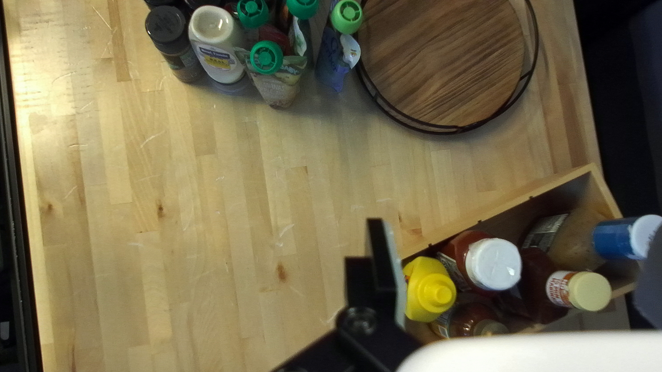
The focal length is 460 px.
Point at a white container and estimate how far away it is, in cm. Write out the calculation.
Location: (214, 28)
Endpoints: (192, 45), (242, 43)
Apparent span = sqrt((242 - 192)^2 + (45 - 43)^2) = 50 px
True span: about 5.1 cm
Depth = focal length * true span / apparent span = 460 * 5.1 / 50 = 46.9 cm
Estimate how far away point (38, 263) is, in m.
0.570
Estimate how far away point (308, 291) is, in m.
0.597
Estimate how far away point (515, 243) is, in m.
0.609
